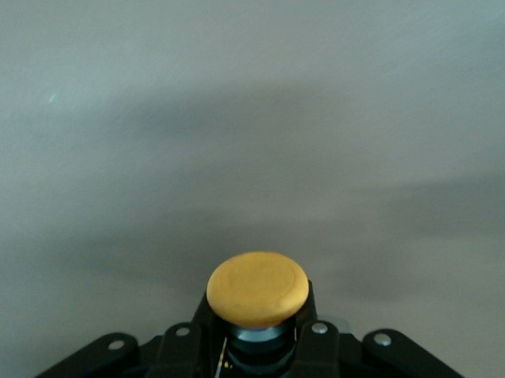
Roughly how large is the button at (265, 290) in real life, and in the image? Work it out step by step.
Real size ≈ 4.0 cm
Edges: (207, 290), (308, 290)
Size in the image = 308 - 207 = 101 px
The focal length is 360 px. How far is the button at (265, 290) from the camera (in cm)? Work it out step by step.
Depth = focal length · real size / size in the image = 360 · 4.0 / 101 = 14.3 cm
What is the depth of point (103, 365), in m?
0.099
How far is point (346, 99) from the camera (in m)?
0.220
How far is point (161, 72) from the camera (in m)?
0.229
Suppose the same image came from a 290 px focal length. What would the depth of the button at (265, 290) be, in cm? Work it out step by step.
Depth = focal length · real size / size in the image = 290 · 4.0 / 101 = 11.5 cm
